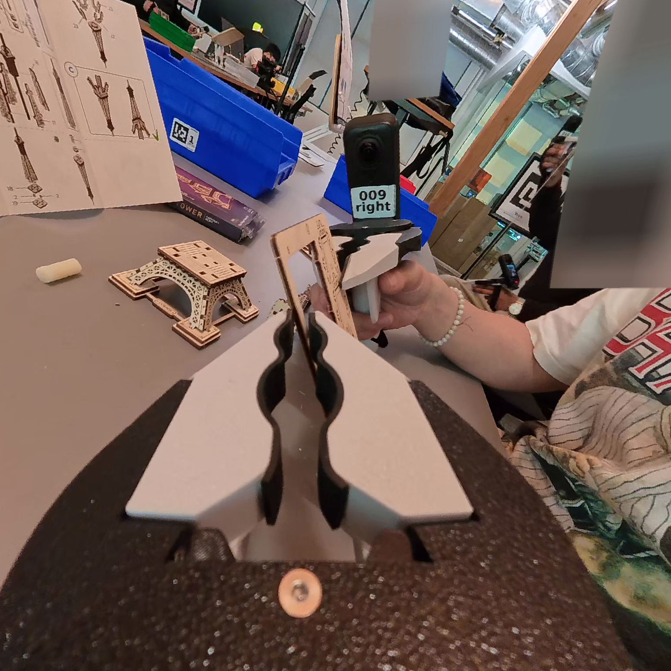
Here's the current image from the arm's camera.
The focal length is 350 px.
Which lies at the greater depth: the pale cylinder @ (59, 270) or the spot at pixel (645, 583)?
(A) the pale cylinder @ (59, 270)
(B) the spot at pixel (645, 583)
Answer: B
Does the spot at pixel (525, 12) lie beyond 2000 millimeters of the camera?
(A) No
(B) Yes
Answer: B
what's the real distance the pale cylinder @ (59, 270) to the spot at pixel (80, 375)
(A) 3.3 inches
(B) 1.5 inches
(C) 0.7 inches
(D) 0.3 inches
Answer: A
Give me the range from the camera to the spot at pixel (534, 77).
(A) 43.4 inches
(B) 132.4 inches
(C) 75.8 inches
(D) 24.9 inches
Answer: B
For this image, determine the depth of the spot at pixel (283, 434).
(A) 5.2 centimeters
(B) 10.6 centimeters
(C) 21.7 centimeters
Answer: C
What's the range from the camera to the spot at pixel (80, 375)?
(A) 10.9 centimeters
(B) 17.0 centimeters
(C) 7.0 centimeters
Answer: B
